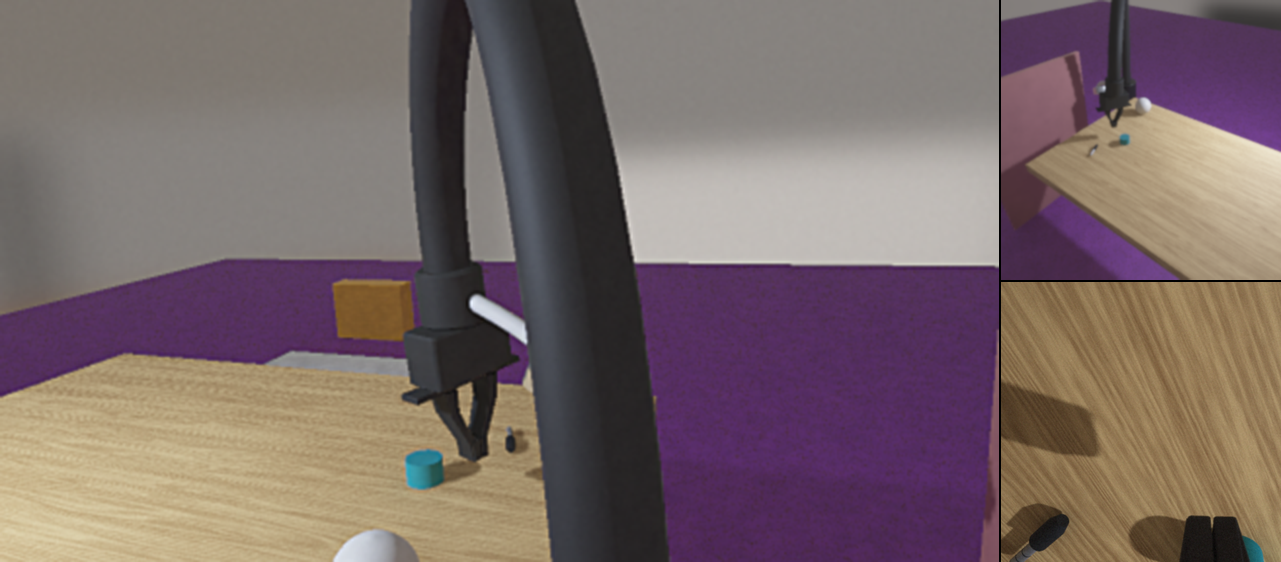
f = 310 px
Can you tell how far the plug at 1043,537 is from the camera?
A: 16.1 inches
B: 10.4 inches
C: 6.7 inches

C

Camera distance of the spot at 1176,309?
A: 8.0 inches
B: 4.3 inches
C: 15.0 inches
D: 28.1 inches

B

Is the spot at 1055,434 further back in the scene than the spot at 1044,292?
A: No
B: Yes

B

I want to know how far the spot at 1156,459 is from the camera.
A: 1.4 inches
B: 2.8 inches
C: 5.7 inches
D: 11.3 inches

C

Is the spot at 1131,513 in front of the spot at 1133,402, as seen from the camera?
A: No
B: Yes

A

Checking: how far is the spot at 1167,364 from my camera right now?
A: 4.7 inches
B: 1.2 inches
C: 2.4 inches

A

